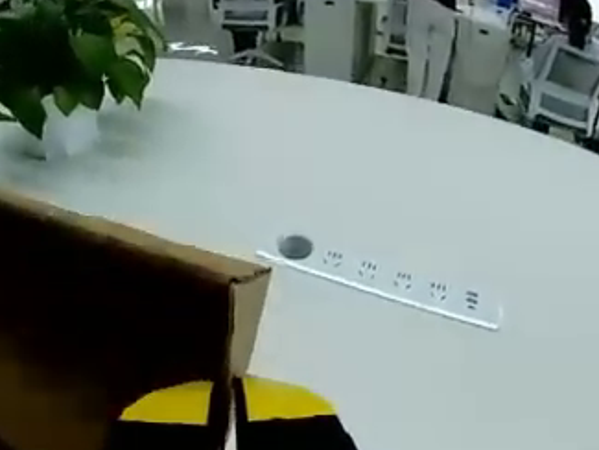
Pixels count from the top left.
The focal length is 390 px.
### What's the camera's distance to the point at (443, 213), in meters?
0.518 meters

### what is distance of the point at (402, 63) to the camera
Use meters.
2.649 meters

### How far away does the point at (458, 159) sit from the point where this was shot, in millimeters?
636 millimeters

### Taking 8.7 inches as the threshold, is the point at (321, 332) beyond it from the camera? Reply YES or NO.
YES

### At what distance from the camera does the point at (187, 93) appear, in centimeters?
80.4 centimeters

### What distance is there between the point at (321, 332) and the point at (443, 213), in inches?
10.4 inches

